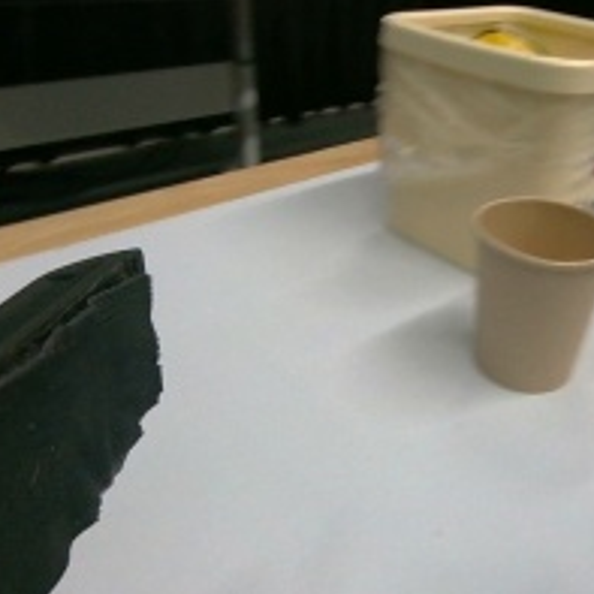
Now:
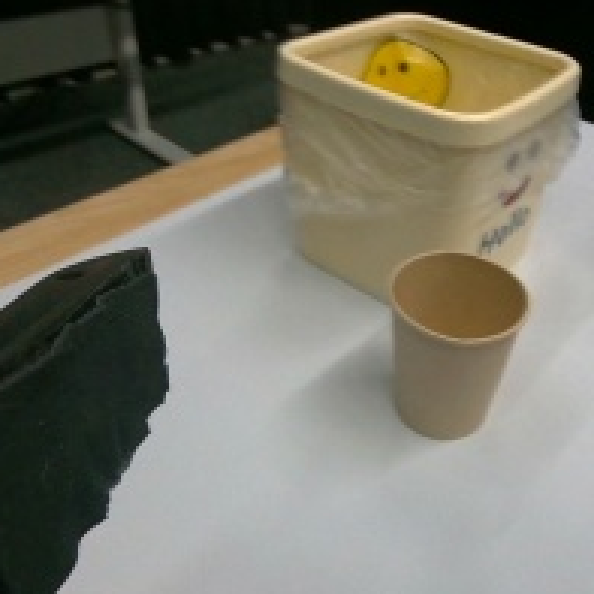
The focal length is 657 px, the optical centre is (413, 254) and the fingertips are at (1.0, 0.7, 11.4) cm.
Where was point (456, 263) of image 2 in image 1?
[546, 209]
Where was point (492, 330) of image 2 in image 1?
[582, 257]
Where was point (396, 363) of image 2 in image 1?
[477, 320]
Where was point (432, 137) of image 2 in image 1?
[528, 84]
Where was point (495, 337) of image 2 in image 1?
[584, 263]
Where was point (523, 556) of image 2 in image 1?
out of view
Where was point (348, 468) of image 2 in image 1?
[419, 407]
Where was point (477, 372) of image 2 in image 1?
[563, 305]
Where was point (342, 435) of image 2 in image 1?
[415, 378]
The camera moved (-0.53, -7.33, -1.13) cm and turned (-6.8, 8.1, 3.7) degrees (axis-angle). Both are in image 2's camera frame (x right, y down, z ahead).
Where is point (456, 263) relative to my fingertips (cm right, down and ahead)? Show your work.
Same point in image 1: (546, 209)
Lens distortion: small
Corrected for the turn = (546, 209) rotated by (6.8, -8.1, -3.7) degrees = (447, 126)
Disparity in y = 126 - 263 = -137 px
Pixels from centre = 126 - 254 = -128 px
Depth = (focal length × move down - pixels from centre × move ahead) / disparity = (657 × (-7.33) - (-128) × (-1.13)) / (-137) = (-4815.81 - 144.64) / (-137) = -4960.45 / (-137) = 36.2 cm
Right of the camera = (x - centre x) × depth / focal length = (456 - 413) × 36.2 / 657 = 2.4 cm
Down from the camera = (y - centre y) × depth / focal length = (263 - 254) × 36.2 / 657 = 0.5 cm
From the fingertips = (right, down, depth) - fingertips = (2.4, 0.5, 36.2) - (1.0, 0.7, 11.4) = (1.4, -0.2, 24.8) cm
Between the fingers? no
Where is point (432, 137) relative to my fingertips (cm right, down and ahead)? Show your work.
Same point in image 1: (528, 84)
Lens distortion: small
Corrected for the turn = (528, 84) rotated by (6.8, -8.1, -3.7) degrees = (423, -4)
Disparity in y = -4 - 137 = -141 px
Pixels from centre = -4 - 254 = -258 px
Depth = (focal length × move down - pixels from centre × move ahead) / disparity = (657 × (-7.33) - (-258) × (-1.13)) / (-141) = (-4815.81 - 291.54) / (-141) = -5107.35 / (-141) = 36.2 cm
Right of the camera = (x - centre x) × depth / focal length = (432 - 413) × 36.2 / 657 = 1.0 cm
Down from the camera = (y - centre y) × depth / focal length = (137 - 254) × 36.2 / 657 = -6.4 cm
From the fingertips = (right, down, depth) - fingertips = (1.0, -6.4, 36.2) - (1.0, 0.7, 11.4) = (0.0, -7.1, 24.8) cm
Between the fingers? no
